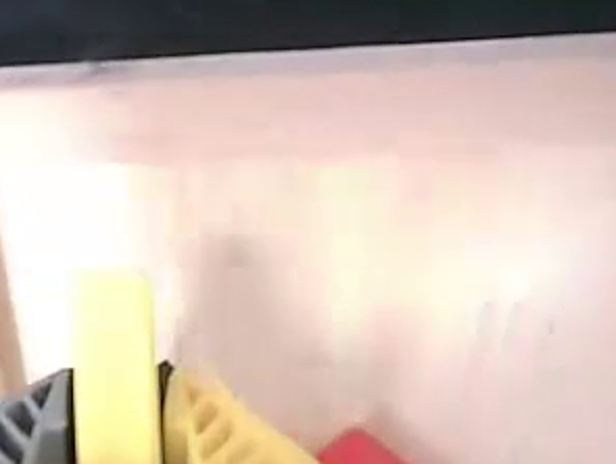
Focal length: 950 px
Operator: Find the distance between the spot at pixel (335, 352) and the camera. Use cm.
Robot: Its depth is about 13.9 cm.
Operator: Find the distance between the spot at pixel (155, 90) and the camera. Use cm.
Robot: Its depth is about 10.9 cm.
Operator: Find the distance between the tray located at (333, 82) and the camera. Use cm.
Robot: Its depth is about 11.1 cm.
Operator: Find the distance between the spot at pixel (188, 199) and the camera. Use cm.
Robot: Its depth is about 12.2 cm.
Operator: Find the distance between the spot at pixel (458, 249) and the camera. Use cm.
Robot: Its depth is about 13.1 cm.
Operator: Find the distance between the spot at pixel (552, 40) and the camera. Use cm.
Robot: Its depth is about 11.9 cm.
